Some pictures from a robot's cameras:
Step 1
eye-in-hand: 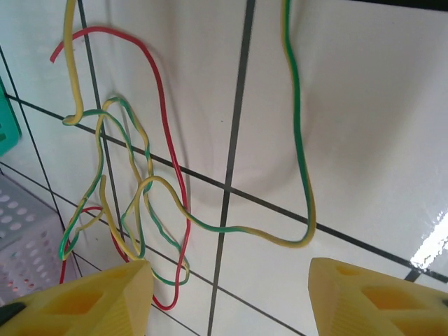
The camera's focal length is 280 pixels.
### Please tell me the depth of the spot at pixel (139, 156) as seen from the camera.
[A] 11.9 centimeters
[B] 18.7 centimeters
B

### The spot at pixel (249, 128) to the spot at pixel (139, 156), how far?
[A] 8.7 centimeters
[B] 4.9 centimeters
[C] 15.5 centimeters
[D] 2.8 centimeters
A

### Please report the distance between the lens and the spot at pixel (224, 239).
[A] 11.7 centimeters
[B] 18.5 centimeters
B

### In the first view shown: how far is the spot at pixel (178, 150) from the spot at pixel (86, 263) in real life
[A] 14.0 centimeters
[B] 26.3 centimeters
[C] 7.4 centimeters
B

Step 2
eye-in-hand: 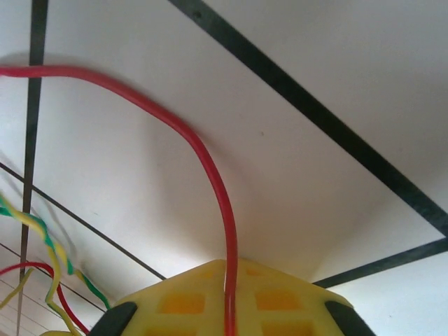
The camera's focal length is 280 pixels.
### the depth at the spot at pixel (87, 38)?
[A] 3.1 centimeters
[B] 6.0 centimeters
B

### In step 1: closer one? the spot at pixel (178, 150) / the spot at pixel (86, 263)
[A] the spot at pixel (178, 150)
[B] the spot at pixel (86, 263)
A

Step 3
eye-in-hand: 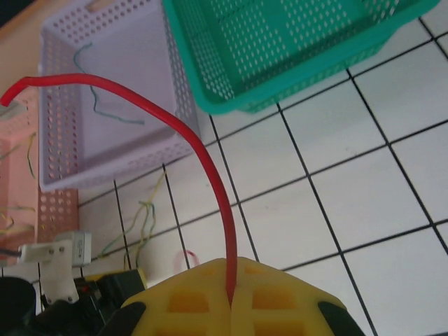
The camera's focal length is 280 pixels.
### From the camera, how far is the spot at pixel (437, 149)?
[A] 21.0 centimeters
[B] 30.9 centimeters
B

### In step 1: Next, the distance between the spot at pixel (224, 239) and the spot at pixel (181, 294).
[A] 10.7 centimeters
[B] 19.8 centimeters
A

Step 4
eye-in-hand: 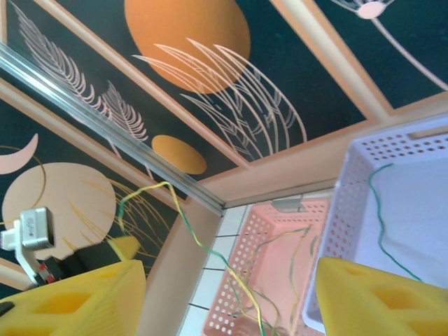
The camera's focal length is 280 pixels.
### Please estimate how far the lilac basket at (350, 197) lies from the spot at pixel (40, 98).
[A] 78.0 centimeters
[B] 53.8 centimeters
A

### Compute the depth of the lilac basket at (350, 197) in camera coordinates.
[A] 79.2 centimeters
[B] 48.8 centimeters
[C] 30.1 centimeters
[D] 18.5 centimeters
B

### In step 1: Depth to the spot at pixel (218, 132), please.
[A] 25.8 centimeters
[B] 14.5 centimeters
B

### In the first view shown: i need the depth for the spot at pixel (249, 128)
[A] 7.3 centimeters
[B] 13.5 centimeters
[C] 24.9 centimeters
B

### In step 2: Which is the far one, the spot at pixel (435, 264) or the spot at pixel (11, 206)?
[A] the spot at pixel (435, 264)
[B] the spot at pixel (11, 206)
B

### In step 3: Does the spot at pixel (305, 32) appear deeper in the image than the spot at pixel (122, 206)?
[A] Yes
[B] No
B

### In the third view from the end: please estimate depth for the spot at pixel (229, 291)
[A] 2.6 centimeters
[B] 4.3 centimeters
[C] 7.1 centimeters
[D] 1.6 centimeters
C

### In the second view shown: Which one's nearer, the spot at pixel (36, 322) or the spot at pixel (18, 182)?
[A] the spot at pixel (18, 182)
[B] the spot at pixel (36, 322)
A

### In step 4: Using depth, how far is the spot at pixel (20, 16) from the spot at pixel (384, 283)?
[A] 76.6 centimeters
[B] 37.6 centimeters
A

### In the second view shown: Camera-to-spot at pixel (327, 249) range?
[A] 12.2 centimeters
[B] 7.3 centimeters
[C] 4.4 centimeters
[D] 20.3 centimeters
B

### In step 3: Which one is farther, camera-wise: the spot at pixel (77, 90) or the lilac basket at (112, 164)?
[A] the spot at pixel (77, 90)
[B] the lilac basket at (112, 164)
A

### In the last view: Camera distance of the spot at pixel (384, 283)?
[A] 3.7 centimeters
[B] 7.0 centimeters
B

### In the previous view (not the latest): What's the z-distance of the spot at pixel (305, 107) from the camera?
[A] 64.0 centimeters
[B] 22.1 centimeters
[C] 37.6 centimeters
C

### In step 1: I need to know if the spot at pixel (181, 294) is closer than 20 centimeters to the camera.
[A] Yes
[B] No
B

